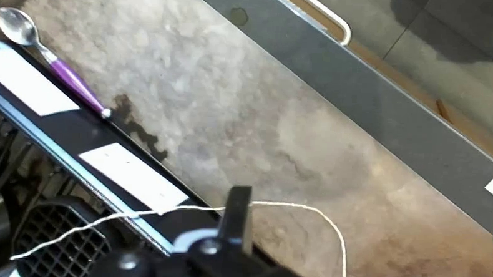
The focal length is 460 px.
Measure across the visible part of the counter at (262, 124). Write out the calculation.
Actual size ~ 20.6 cm
Endpoints: (206, 200), (328, 37)
Size in the image = sqrt((328 - 206)**2 + (200 - 37)**2) = 204 px
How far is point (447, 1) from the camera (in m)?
1.160
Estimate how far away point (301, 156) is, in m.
0.442
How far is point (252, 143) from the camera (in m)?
0.454
